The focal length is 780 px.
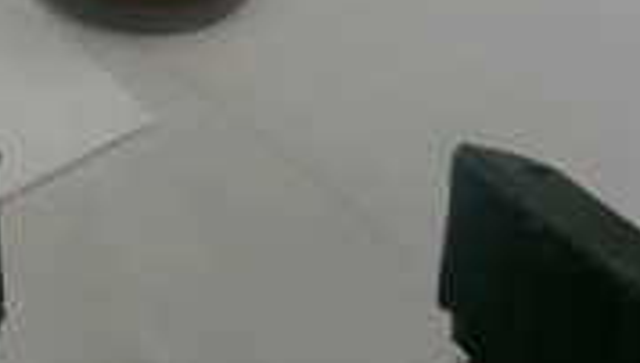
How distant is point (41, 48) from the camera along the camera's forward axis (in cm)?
20.9

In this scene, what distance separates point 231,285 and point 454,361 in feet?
0.16

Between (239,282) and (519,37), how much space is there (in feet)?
0.42

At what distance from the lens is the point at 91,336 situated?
0.509ft

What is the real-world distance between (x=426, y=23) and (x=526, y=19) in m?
0.03

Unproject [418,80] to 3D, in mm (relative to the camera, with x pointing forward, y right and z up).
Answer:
(230, 26, 29)

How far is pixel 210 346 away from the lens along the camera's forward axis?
160mm

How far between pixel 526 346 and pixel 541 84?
0.17m

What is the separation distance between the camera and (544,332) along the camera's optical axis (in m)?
0.08

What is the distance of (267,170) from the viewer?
19.6cm

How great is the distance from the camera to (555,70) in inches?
9.65

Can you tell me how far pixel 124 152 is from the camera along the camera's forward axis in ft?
0.62

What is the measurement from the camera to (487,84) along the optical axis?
235 millimetres

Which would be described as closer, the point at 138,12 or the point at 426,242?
the point at 426,242

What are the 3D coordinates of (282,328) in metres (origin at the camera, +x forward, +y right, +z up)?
(0.167, -0.009, -0.031)

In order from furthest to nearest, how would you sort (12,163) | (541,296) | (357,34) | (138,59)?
(357,34)
(138,59)
(12,163)
(541,296)

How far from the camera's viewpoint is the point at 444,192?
0.20 meters

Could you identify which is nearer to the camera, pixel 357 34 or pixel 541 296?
pixel 541 296

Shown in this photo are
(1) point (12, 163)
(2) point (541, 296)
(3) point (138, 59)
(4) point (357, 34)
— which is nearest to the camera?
(2) point (541, 296)

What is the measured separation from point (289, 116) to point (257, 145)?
0.01m

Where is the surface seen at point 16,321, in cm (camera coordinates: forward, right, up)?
(15.3, -6.2, -2.9)

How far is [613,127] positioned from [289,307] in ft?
0.37

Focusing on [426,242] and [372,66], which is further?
[372,66]
